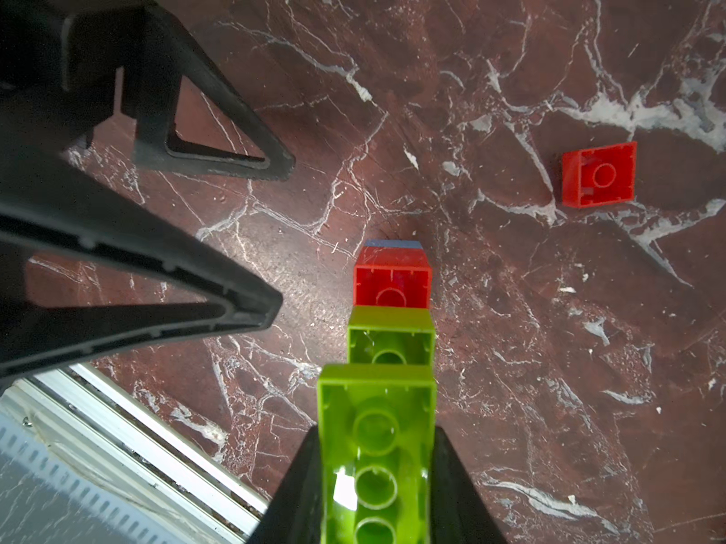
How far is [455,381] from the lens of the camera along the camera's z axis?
245 millimetres

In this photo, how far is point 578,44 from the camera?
0.18m

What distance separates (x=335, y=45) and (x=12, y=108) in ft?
0.53

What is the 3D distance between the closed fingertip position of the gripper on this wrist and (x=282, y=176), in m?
0.13

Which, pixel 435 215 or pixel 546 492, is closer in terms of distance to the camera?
pixel 435 215

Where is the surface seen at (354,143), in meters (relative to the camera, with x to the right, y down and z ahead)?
(-0.006, -0.082, 0.207)

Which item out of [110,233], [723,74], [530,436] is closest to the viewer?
[110,233]

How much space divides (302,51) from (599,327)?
277 millimetres

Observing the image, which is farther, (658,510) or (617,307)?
(658,510)

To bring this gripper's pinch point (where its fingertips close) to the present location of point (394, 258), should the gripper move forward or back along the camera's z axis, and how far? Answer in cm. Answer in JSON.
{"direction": "forward", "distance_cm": 3.9}

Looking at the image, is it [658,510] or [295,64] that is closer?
[295,64]

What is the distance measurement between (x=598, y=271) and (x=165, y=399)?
0.36 meters

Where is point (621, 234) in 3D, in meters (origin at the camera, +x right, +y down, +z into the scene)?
(0.180, -0.024, 0.205)

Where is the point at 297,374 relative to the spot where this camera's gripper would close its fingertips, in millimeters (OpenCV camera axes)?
(-58, 30, 161)

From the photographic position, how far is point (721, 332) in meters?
0.21

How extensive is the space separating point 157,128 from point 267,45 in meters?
0.09

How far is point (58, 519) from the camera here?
313mm

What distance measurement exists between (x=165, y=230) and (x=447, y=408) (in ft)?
0.79

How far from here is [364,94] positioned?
0.653 feet

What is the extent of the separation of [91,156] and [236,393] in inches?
7.85

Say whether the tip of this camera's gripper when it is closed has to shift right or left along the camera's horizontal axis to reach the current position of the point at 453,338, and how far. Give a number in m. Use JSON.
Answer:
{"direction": "right", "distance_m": 0.066}

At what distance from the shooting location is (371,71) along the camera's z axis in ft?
0.64

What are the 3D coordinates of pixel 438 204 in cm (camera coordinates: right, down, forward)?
(5.3, -4.4, 21.2)

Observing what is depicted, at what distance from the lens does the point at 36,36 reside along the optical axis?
88 millimetres

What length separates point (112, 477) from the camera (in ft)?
0.97

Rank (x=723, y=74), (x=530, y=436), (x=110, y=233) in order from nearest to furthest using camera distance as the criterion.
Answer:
1. (x=110, y=233)
2. (x=723, y=74)
3. (x=530, y=436)

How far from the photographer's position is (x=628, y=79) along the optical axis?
0.18 m
